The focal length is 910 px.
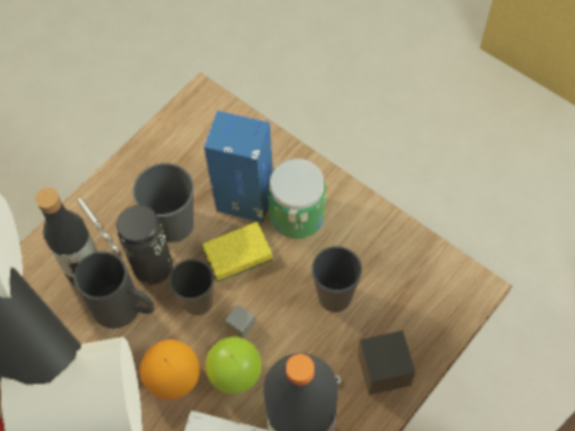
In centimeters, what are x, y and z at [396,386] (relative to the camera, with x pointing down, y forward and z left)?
(24.3, 128.6, -15.5)

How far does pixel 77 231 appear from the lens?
125.5 centimetres

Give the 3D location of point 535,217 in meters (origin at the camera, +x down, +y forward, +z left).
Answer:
(0.004, 2.210, -0.605)

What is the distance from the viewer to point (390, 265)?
1387 millimetres

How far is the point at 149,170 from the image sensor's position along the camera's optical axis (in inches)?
53.06

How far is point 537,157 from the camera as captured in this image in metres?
2.288

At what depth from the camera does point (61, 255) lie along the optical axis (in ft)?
4.192

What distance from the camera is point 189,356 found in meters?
1.258

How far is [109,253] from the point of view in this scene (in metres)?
1.280

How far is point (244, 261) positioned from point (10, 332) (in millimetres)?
608

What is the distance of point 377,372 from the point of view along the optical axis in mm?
1243

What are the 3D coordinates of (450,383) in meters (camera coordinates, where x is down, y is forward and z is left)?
(0.375, 2.019, -0.364)

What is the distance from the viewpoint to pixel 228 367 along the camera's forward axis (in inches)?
48.93
